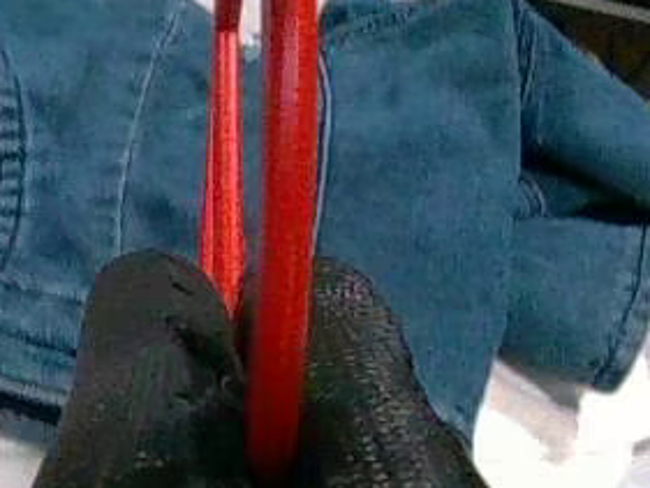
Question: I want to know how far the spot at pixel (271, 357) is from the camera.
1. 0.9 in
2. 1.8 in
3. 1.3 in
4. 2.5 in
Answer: 4. 2.5 in

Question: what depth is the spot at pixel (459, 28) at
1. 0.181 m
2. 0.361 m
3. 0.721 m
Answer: 2. 0.361 m

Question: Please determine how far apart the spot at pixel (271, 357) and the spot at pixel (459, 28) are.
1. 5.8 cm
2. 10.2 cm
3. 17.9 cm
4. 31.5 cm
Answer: 4. 31.5 cm

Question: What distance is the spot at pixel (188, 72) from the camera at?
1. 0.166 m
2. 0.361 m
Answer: 2. 0.361 m

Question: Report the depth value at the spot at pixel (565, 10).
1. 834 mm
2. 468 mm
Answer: 1. 834 mm

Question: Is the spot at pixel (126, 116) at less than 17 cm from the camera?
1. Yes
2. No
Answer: 2. No

